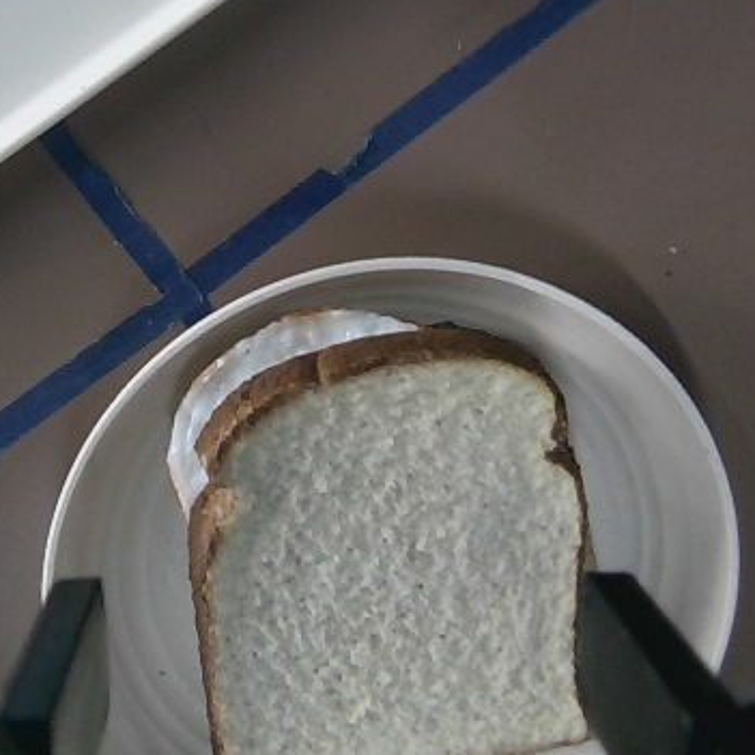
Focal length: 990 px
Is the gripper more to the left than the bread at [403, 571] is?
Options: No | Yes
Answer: Yes
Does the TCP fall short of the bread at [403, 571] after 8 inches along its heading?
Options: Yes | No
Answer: No
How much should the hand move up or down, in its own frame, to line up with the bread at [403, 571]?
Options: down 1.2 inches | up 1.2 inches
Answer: down 1.2 inches
